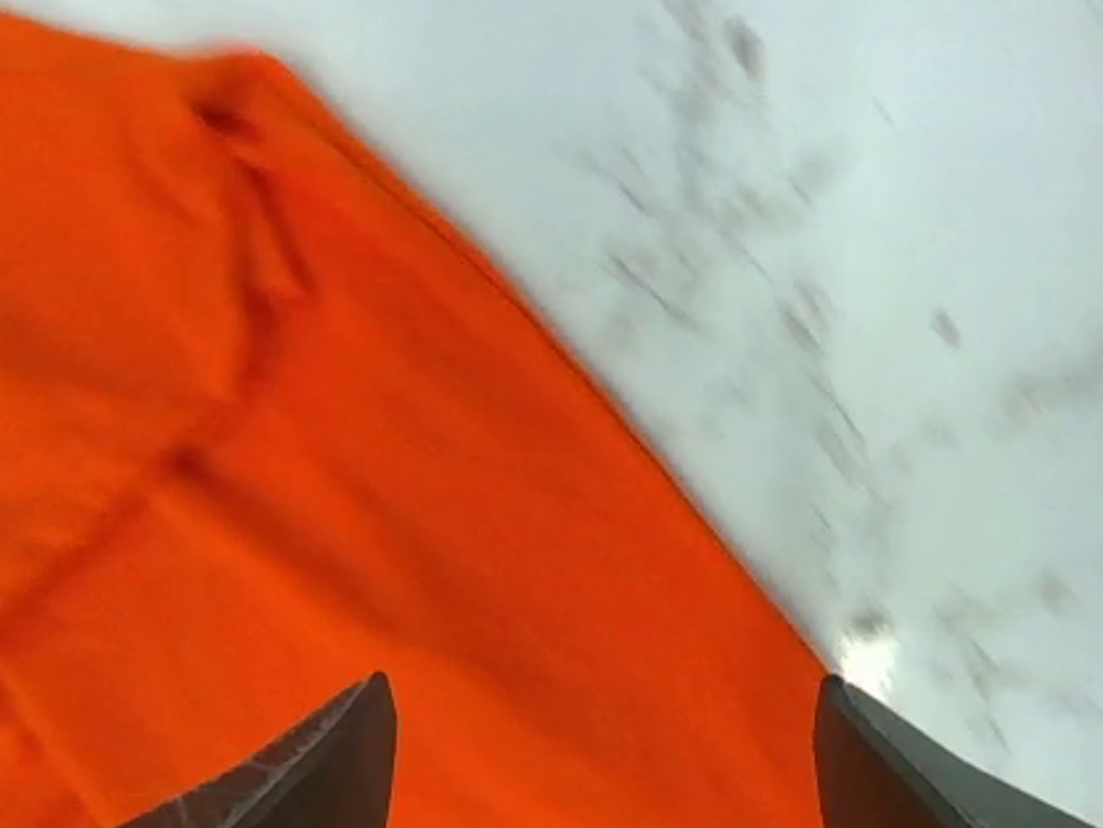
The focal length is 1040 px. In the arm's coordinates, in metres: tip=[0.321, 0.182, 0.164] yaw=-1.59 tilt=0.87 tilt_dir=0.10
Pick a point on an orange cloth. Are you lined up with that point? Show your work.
Orange cloth: pixel (170, 435)
Spot straight below the gripper: (677, 637)
Gap right in the image: about -0.149 m
Gap up in the image: about 0.059 m
Image right, in the arm's axes = (cos(yaw), sin(yaw)) = (cos(-1.59), sin(-1.59)) = (-0.019, -1.000)
Image up, in the arm's axes = (-sin(yaw), cos(yaw)) = (1.000, -0.019)
Move = gap right * image right + gap up * image up = -0.149 * (-0.019, -1.000) + 0.059 * (1.000, -0.019) = (0.062, 0.148) m
Goal = tip + move = (0.321, 0.182) + (0.062, 0.148) = (0.383, 0.330) m
Distance to move = sqrt(0.062^2 + 0.148^2) = 0.160 m
Lined up (within 0.02 m)? 0.160 >= 0.02, so no
